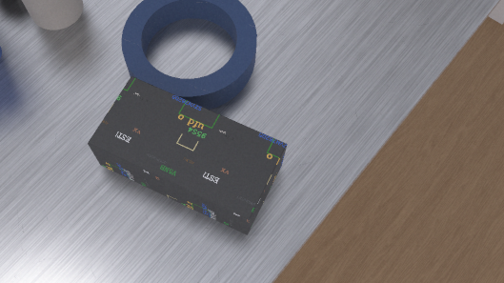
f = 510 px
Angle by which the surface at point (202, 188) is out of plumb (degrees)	90
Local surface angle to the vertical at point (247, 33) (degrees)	90
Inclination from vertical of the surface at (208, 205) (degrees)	1
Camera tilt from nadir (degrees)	26
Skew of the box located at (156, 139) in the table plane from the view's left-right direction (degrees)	25
